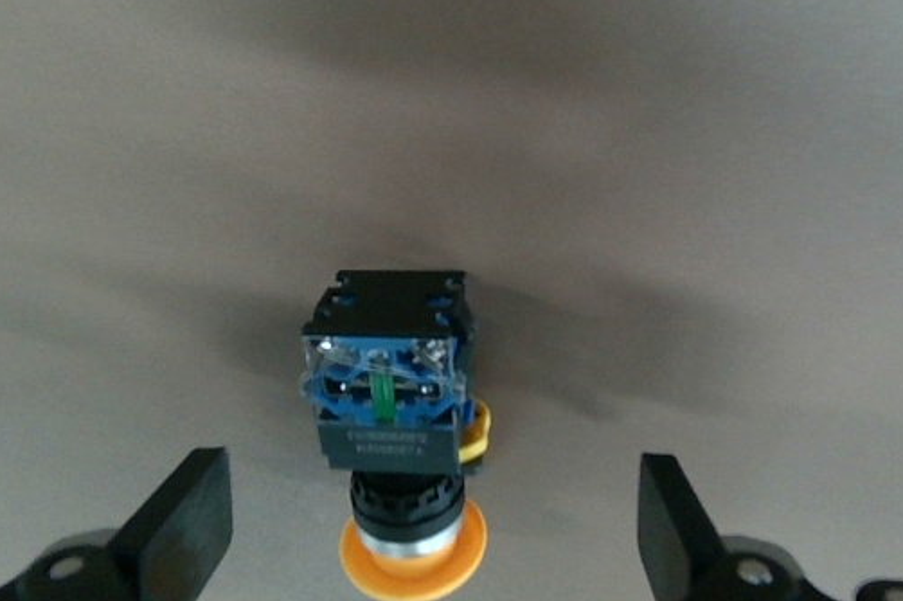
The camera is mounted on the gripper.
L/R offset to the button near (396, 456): Left: 1.0 cm.
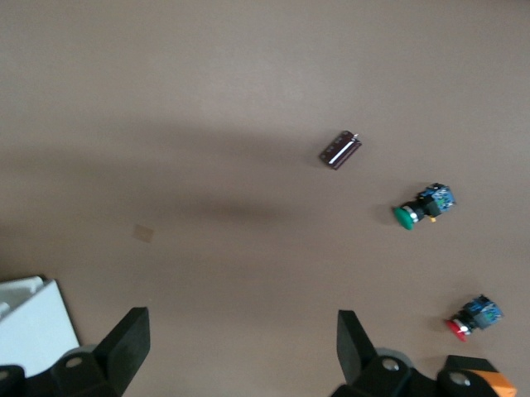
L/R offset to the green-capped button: Right: 24.1 cm.
